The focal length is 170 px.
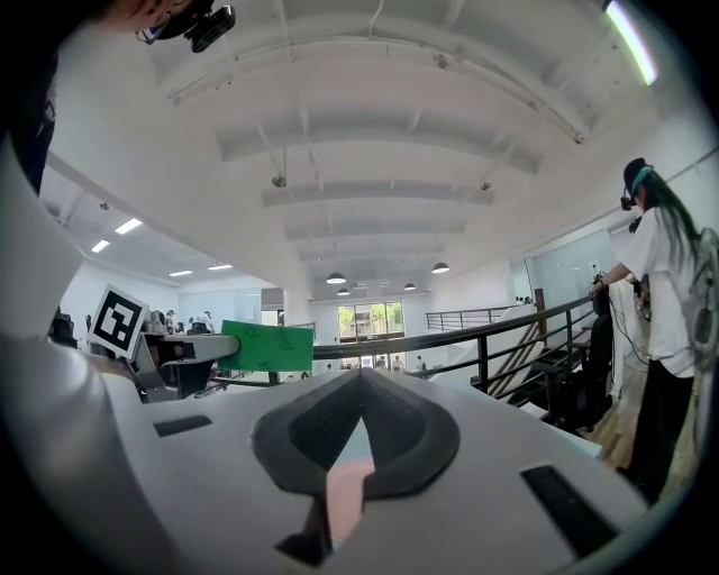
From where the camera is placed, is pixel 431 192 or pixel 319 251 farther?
pixel 319 251

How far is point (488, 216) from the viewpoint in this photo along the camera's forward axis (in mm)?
3749

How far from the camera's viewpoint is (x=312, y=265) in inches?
245.73

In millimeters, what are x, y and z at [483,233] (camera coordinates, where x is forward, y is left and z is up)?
(4012, -3424, 1476)

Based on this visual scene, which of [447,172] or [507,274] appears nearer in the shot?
[447,172]

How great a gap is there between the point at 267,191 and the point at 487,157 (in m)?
4.199

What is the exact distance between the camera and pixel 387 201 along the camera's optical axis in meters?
3.695

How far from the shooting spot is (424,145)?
2.121 m

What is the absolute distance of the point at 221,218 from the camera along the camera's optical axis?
259.4 cm

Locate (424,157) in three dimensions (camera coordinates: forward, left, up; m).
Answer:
(2.497, -1.128, 2.288)

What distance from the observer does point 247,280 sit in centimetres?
541.1

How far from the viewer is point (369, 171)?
9.328ft

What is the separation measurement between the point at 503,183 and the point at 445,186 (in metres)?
1.507

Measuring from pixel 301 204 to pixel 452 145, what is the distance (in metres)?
3.218

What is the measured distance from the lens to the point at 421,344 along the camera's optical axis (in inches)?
39.23

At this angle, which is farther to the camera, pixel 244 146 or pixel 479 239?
pixel 479 239

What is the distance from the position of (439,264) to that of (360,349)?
4336 mm
